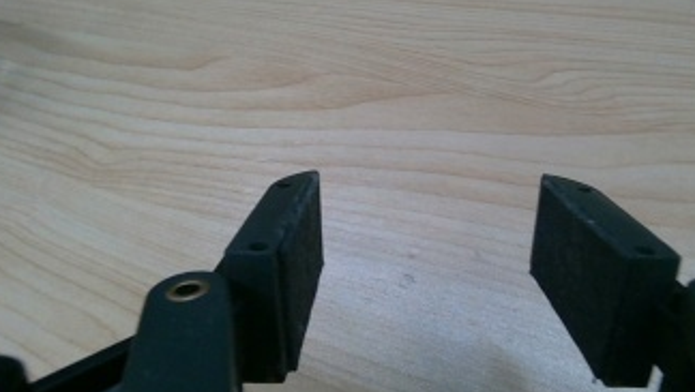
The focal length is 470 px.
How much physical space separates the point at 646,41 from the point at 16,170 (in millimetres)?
280

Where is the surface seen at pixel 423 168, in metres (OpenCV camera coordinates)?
(0.029, -0.011, 0.174)

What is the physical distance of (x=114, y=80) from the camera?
23.6 centimetres

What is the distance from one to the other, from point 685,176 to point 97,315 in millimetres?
204

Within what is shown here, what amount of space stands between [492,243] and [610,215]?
73mm

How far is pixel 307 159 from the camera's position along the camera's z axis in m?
0.185

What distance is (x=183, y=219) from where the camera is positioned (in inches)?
6.88

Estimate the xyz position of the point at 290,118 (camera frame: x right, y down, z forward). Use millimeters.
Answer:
(-24, -33, 201)

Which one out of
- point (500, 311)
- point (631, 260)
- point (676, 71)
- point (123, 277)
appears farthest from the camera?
point (676, 71)

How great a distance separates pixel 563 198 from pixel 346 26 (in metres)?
0.179

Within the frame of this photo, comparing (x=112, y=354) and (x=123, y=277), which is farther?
(x=123, y=277)

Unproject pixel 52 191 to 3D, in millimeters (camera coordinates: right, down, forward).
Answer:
(-115, -2, 193)

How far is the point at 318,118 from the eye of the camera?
0.198 metres

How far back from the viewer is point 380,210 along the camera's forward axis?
16.5cm

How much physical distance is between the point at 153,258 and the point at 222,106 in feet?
0.254

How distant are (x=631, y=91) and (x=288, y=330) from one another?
0.587 ft

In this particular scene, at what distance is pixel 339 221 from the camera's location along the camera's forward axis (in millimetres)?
164

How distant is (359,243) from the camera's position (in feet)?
0.518

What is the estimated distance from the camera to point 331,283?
0.493ft

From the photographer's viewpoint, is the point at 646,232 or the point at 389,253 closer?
the point at 646,232

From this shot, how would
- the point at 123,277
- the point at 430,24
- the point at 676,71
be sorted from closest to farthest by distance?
1. the point at 123,277
2. the point at 676,71
3. the point at 430,24

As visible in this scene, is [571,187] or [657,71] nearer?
[571,187]

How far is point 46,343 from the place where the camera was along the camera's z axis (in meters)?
0.152
